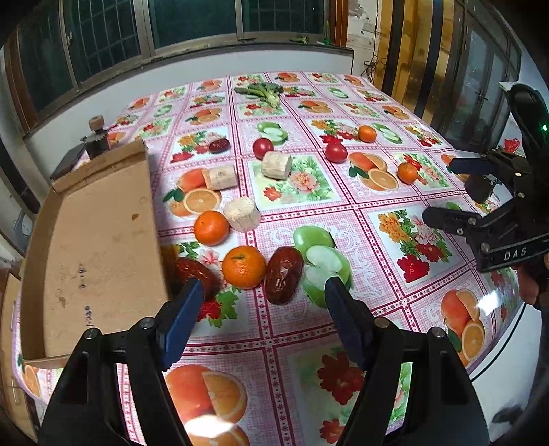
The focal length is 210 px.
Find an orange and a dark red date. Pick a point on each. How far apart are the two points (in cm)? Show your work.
Orange: at (244, 267), depth: about 15.8 cm
Dark red date: at (284, 267), depth: about 15.7 cm
Gap across the image: about 3.0 cm
Depth gap = 15.8 - 15.7 = 0.1 cm
Straight-line distance = sqrt(gap across the image^2 + depth gap^2) = sqrt(3.0^2 + 0.1^2) = 3.0 cm
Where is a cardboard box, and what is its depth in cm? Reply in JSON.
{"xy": [94, 265], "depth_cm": 17.7}
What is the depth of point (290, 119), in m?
0.370
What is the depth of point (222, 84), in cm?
54.2
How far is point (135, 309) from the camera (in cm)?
15.4
